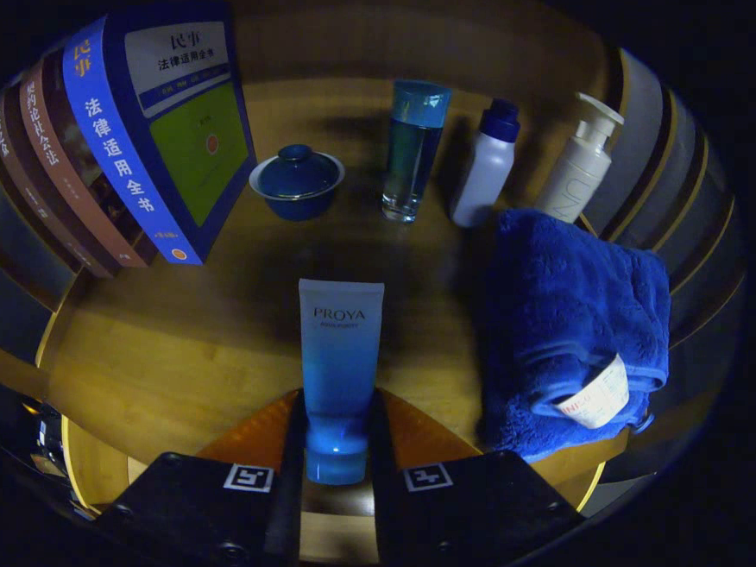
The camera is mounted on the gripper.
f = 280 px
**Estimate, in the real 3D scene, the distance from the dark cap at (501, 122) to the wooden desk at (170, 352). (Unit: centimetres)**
29.5 centimetres

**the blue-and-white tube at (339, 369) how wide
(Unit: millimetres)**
30 millimetres

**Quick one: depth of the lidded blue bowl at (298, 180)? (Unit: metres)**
0.188 metres

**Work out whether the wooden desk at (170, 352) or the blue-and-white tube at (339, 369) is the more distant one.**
The wooden desk

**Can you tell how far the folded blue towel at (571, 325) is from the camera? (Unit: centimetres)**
9.4 centimetres

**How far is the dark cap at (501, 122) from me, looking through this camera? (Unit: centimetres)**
13.9 centimetres

